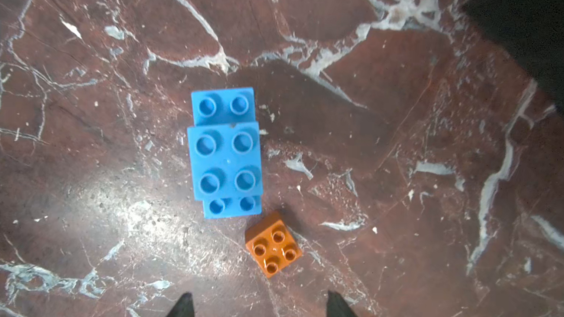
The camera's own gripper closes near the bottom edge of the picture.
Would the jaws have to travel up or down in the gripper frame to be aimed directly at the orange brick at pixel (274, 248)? down
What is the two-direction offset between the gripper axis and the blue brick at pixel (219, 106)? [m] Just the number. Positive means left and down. (+0.021, -0.055)
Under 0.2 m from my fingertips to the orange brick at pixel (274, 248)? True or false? True.
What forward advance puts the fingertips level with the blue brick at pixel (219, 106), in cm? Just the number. 6.2
